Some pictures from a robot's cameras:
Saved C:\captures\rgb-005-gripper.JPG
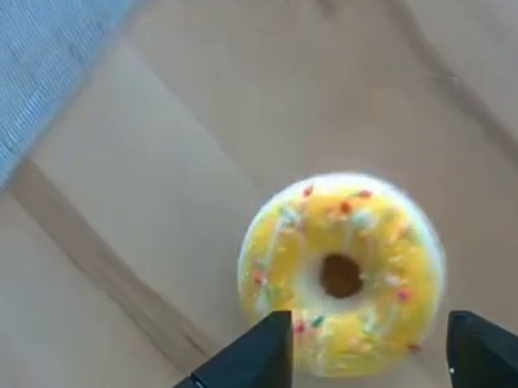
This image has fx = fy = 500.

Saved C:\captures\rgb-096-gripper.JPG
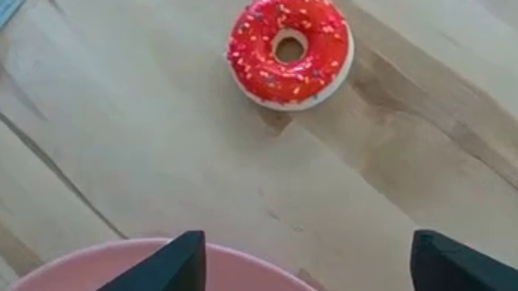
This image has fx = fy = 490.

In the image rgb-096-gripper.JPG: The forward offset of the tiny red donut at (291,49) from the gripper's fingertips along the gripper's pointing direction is 11 centimetres.
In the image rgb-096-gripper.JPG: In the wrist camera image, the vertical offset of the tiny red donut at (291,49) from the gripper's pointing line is 3 centimetres up.
